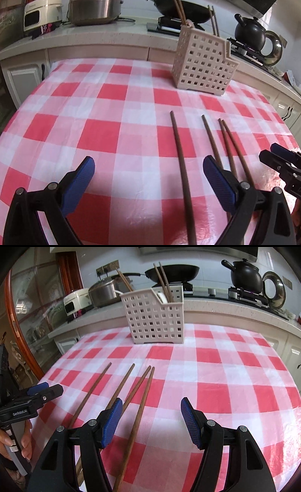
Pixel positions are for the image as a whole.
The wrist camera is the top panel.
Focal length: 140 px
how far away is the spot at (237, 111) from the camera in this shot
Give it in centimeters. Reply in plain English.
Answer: The spot at (237, 111) lies at roughly 29.8cm from the camera.
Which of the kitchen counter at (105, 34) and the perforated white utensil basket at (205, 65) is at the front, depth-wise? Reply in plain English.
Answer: Comparing the kitchen counter at (105, 34) and the perforated white utensil basket at (205, 65), the smaller distance from the camera belongs to the perforated white utensil basket.
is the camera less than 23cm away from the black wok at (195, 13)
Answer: Nope
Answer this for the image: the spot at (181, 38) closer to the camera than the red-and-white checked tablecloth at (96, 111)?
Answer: Nope
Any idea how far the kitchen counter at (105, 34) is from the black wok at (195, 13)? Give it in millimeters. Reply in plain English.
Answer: A straight line from the kitchen counter at (105, 34) to the black wok at (195, 13) would be 411mm long.
